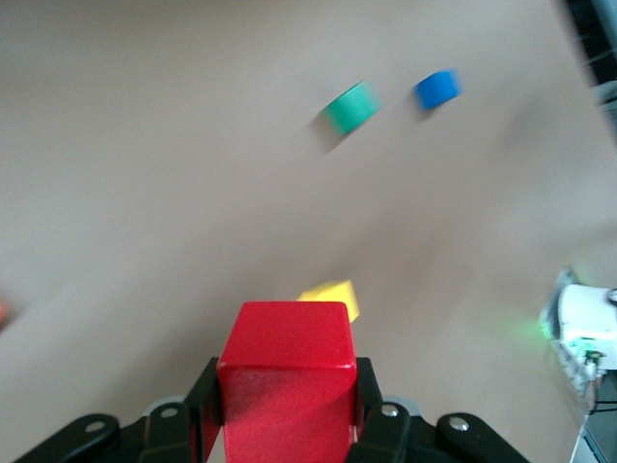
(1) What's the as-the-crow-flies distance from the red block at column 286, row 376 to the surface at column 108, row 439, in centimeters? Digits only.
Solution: 5.5
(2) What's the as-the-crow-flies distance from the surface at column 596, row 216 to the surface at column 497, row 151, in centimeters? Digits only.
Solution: 46.1
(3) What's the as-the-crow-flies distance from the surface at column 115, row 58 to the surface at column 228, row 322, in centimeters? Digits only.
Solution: 32.8
